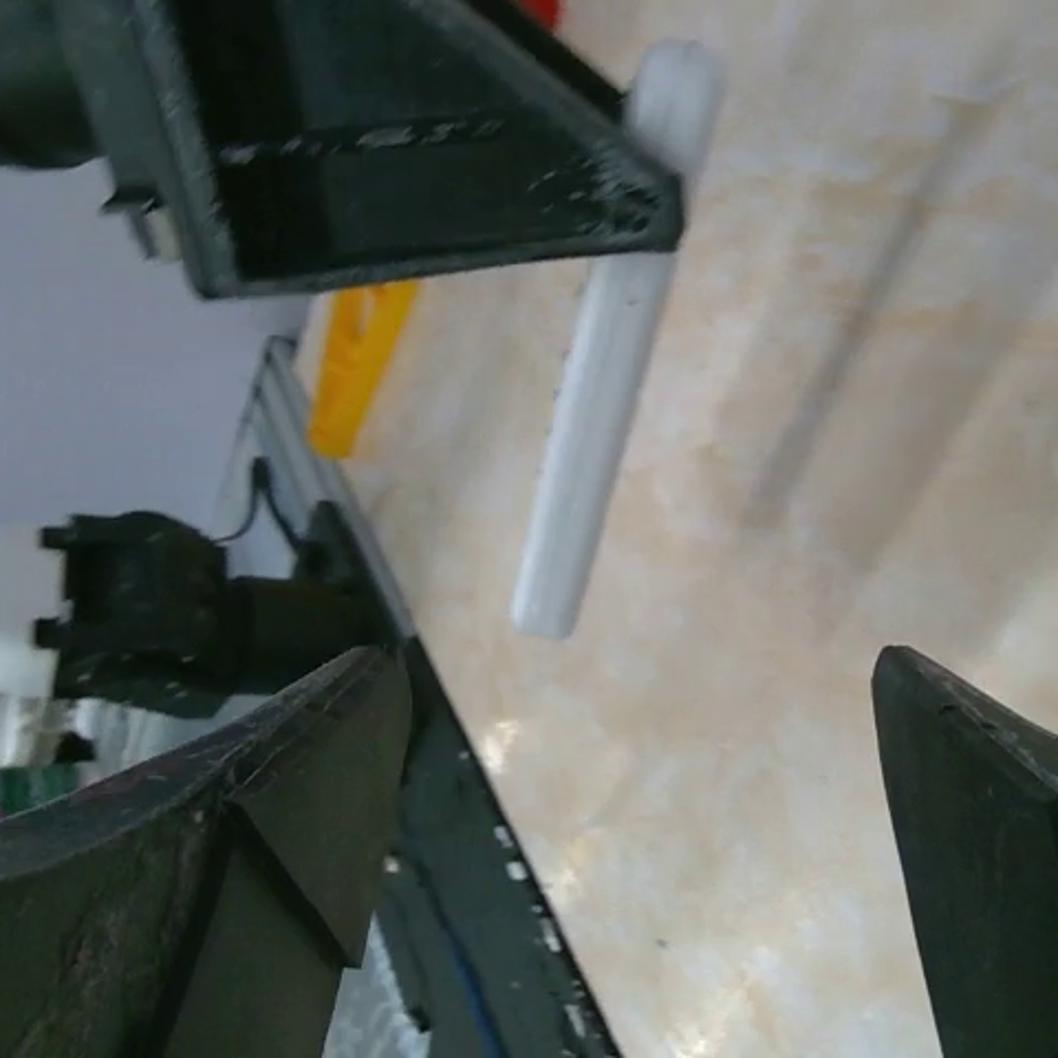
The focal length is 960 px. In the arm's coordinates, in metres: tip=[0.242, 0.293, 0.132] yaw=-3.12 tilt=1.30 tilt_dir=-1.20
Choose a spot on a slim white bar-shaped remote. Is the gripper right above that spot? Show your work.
Slim white bar-shaped remote: at (675, 98)
Spot straight below the gripper: (1031, 706)
Gap right in the image ≈ 0.007 m, after correcting for the viewing angle (in raw pixels, the point is left of the landing spot)
Gap up in the image ≈ 0.102 m
Image right, in the arm's axes = (cos(yaw), sin(yaw)) = (cos(-3.12), sin(-3.12)) = (-1.000, -0.022)
Image up, in the arm's axes = (-sin(yaw), cos(yaw)) = (0.022, -1.000)
Move = gap right * image right + gap up * image up = 0.007 * (-1.000, -0.022) + 0.102 * (0.022, -1.000) = (-0.005, -0.102) m
Target = tip + move = (0.242, 0.293) + (-0.005, -0.102) = (0.237, 0.191) m
Distance to move = sqrt((-0.005)^2 + (-0.102)^2) = 0.102 m
Lined up (within 0.02 m)? 0.102 >= 0.02, so no
